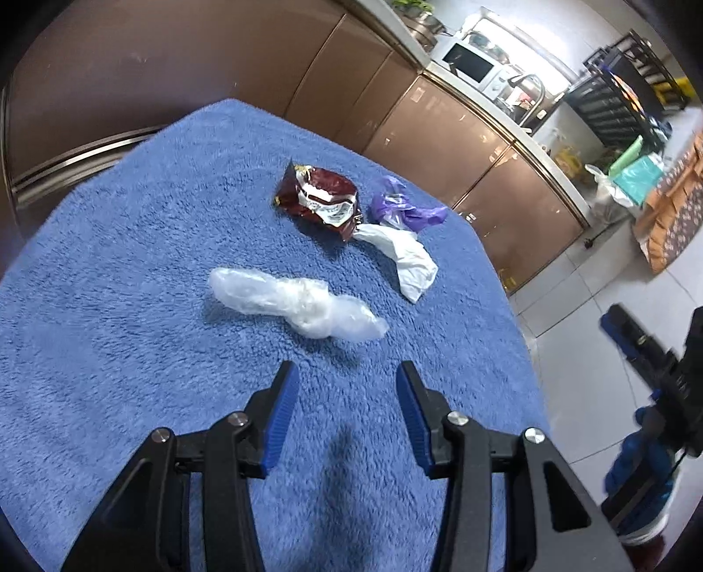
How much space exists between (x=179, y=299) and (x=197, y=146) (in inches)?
8.30

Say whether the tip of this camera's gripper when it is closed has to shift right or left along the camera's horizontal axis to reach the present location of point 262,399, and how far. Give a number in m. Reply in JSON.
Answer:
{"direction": "left", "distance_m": 0.031}

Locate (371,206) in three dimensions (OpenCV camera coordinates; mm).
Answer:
(30, -118, 338)

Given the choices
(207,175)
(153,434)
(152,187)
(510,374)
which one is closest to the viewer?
(153,434)

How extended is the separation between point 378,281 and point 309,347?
108 mm

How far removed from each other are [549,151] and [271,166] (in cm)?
152.9

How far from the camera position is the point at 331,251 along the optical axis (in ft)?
0.812

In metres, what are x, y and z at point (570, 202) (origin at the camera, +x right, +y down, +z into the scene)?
(0.864, -0.366, 0.738)

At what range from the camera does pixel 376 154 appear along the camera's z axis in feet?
3.376

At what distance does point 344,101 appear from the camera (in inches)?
24.73

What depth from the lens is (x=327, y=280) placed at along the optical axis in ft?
0.724

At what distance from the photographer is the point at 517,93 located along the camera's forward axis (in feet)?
3.094

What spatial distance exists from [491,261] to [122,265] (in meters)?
1.182

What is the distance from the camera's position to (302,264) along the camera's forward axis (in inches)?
8.57

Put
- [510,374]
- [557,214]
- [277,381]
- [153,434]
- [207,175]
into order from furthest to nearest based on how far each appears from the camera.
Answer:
[557,214]
[510,374]
[207,175]
[277,381]
[153,434]

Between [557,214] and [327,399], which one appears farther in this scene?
[557,214]

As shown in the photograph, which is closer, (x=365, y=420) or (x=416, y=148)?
(x=365, y=420)

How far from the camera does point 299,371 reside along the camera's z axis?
0.162 metres

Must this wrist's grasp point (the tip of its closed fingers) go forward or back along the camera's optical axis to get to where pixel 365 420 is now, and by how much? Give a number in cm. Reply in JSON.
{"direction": "forward", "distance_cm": 3.3}

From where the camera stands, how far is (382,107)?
0.816 m

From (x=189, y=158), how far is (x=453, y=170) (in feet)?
3.211

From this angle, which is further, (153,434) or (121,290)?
(121,290)

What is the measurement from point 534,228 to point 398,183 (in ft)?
2.897

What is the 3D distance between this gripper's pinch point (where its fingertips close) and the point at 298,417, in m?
0.047

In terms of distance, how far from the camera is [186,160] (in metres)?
0.218

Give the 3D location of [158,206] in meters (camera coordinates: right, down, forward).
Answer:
(-0.154, -0.073, 0.170)

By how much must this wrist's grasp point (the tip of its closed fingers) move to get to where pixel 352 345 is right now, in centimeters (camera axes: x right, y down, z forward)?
(0.3, 0.1, 6.5)
